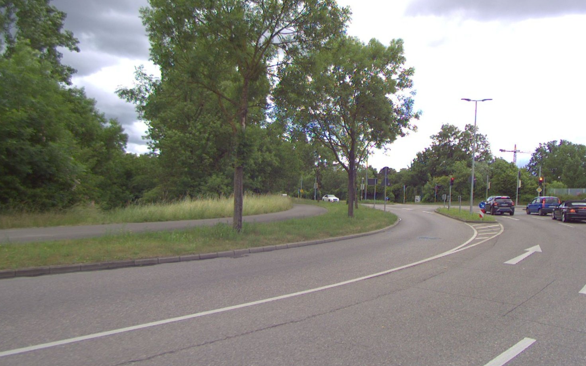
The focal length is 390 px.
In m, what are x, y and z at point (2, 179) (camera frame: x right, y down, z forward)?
(-9.87, -0.11, 13.93)

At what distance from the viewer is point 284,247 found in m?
11.1

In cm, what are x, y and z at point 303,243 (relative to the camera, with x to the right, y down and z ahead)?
(32, 181, 1210)

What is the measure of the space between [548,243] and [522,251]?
2646mm

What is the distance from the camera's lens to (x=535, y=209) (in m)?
31.0

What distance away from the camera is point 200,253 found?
9.54 meters

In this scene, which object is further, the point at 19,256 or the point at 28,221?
the point at 28,221

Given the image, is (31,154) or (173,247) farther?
(31,154)

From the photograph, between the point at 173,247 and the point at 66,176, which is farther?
the point at 66,176

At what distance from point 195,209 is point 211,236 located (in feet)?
27.8

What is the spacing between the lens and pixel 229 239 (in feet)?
36.3

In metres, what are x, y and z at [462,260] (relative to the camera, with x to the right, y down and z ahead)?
(4.11, 1.80, 9.20)

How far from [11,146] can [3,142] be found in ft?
0.81

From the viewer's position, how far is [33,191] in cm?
1452

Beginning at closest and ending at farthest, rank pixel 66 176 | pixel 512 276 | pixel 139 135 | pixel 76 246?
1. pixel 512 276
2. pixel 76 246
3. pixel 66 176
4. pixel 139 135

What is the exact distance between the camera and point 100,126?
38068 millimetres

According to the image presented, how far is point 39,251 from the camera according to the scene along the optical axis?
8.17 metres

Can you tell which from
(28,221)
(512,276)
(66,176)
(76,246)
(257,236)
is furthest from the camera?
(66,176)

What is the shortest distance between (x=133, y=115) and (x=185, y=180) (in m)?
28.5

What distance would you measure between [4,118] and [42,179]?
2405 millimetres

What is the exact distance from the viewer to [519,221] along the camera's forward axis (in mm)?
22096

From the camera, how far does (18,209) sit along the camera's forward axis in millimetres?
14225

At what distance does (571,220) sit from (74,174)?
2690cm
